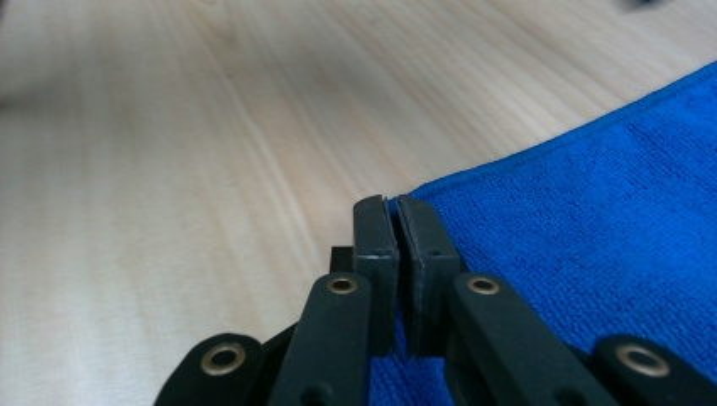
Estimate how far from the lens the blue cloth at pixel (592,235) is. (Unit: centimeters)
Somewhere near 10.9 cm.

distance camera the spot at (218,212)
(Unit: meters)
Somewhere near 0.142 m.

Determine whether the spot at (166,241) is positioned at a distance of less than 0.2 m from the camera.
yep

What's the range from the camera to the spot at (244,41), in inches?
7.7 in.

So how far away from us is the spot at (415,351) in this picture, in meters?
Depth: 0.079 m.

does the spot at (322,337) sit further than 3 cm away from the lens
yep

